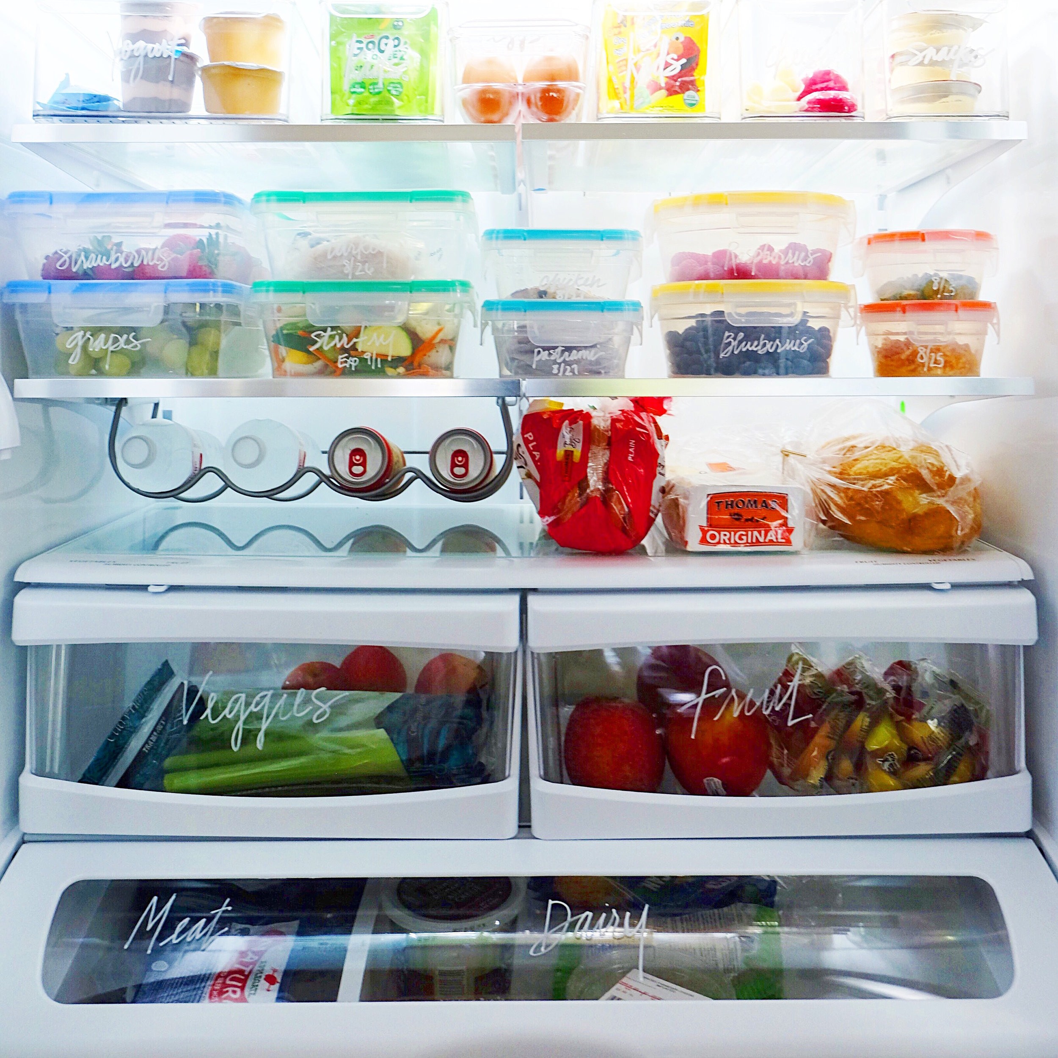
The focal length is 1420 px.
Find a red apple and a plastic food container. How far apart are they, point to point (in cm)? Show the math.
Red apple: pixel (718, 746), depth ≈ 108.2 cm
Plastic food container: pixel (136, 330), depth ≈ 110.2 cm
Difference across the image ≈ 54.9 cm
Depth difference = 110.2 − 108.2 = 2.0 cm
Total distance = √(difference across the image² + depth difference²) = √(54.9² + 2.0²) = 54.9 cm
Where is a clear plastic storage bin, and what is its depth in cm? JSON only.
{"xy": [272, 711], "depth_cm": 109.0}
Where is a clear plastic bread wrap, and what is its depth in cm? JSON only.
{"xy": [885, 481], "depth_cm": 111.5}
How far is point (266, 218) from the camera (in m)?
1.113
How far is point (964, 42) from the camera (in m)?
1.088
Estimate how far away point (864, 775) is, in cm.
108.5
